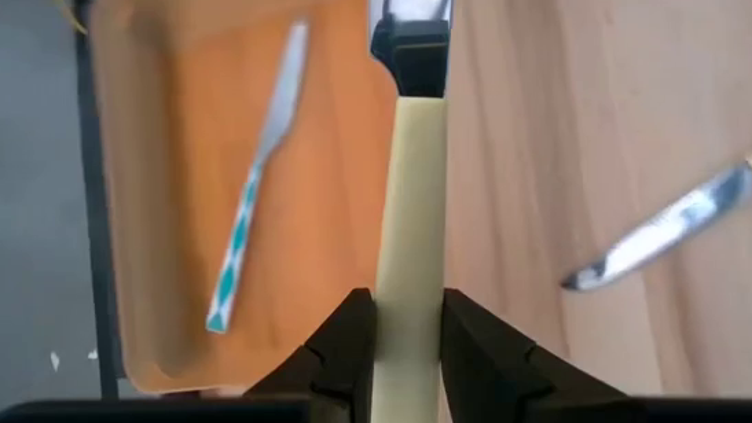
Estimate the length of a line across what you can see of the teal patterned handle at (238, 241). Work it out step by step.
Real size ≈ 12.4 cm
Endpoints: (214, 331), (261, 159)
Size in pixels = √((261 - 214)² + (331 - 159)²) = 178 px
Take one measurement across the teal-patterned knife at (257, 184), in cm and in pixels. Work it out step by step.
Real size ≈ 22.3 cm
Endpoints: (214, 331), (306, 24)
Size in pixels = √((306 - 214)² + (331 - 24)²) = 320 px
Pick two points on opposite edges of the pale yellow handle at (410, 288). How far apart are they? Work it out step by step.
Real size ≈ 1.4 cm
Endpoints: (376, 287), (442, 290)
Size in pixels = √((442 - 376)² + (290 - 287)²) = 66 px
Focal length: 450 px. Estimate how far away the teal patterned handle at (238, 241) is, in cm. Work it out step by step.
Depth = focal length · real size / size in pixels = 450 · 12.4 / 178 = 31.3 cm
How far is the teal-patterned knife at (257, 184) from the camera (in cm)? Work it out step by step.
Depth = focal length · real size / size in pixels = 450 · 22.3 / 320 = 31.4 cm
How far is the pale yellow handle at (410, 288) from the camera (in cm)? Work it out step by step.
Depth = focal length · real size / size in pixels = 450 · 1.4 / 66 = 9.5 cm
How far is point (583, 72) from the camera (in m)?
0.25
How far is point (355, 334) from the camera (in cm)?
7.9
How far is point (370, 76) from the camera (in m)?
0.29
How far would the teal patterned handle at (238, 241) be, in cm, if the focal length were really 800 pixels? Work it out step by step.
Depth = focal length · real size / size in pixels = 800 · 12.4 / 178 = 55.7 cm
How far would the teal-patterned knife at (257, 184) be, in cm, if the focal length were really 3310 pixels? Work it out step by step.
Depth = focal length · real size / size in pixels = 3310 · 22.3 / 320 = 230.7 cm
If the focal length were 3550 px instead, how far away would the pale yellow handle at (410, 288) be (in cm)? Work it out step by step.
Depth = focal length · real size / size in pixels = 3550 · 1.4 / 66 = 75.3 cm
